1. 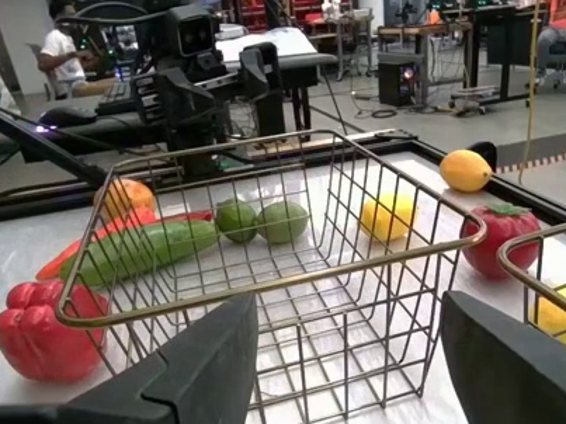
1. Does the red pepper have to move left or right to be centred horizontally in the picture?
right
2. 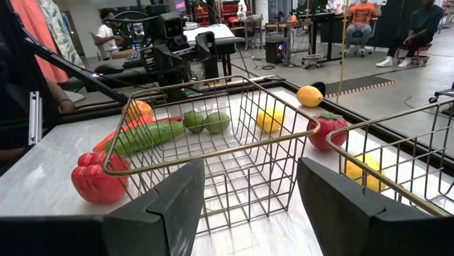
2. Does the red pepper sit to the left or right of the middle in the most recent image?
left
